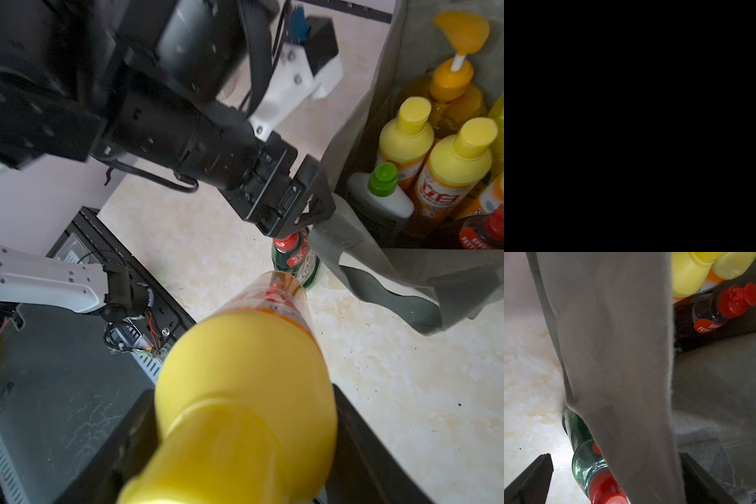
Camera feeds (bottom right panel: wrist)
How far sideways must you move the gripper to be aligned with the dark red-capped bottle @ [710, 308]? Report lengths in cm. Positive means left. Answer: -11.6
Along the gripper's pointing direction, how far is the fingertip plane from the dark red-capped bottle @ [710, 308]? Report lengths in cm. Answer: 13.8
